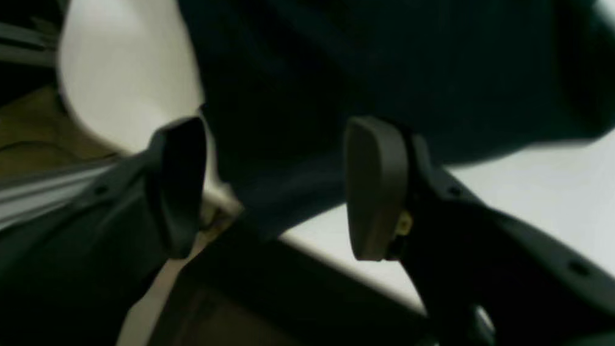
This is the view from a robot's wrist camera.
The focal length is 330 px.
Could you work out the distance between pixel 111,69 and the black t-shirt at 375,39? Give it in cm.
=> 17.3
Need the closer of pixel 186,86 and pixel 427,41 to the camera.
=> pixel 427,41
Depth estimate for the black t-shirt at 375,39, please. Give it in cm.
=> 18.1
